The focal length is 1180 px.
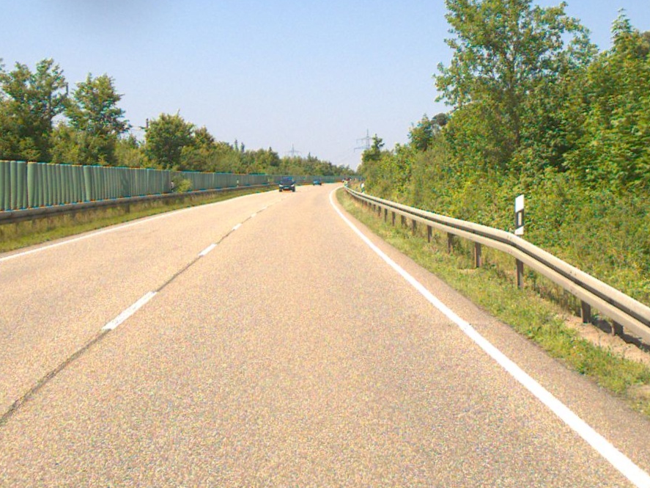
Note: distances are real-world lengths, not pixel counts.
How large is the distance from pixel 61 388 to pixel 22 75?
40927mm

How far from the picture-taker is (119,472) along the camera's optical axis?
6.30 m

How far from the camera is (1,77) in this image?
42.4 m

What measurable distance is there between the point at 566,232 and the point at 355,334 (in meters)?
13.8

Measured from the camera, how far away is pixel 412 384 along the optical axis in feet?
29.9

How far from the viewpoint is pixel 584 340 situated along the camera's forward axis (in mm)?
11113

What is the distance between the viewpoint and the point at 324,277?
18.9m

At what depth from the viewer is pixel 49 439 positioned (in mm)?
6965

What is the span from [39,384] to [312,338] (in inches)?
135

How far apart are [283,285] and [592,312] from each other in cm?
479

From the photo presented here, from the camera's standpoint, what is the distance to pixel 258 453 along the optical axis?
677 cm

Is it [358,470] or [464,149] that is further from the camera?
[464,149]

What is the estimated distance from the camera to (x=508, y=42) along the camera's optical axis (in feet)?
119

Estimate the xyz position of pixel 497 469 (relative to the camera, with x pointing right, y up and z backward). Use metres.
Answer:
(0.93, -1.16, -6.49)

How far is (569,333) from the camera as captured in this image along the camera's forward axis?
487 inches

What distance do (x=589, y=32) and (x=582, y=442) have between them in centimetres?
2939

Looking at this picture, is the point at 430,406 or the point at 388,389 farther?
the point at 388,389

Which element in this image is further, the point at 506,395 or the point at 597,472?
the point at 506,395

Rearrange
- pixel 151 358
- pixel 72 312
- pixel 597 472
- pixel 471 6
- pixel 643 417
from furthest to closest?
pixel 471 6
pixel 72 312
pixel 151 358
pixel 643 417
pixel 597 472

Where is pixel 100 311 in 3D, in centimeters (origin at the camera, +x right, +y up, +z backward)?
(-263, -75, -1387)

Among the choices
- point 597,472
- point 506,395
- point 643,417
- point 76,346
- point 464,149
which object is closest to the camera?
point 597,472

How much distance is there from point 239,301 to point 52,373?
5923 millimetres

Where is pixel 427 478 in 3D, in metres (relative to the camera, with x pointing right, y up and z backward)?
(0.54, -1.17, -6.27)
